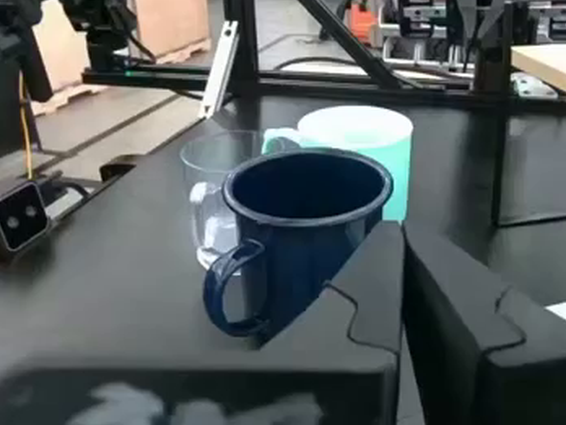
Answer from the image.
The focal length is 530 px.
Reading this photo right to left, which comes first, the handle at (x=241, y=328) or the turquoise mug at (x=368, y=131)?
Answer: the turquoise mug
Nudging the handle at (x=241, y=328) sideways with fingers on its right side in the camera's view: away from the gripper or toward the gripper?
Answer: away from the gripper
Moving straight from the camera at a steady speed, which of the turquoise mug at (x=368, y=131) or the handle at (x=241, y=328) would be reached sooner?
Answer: the handle
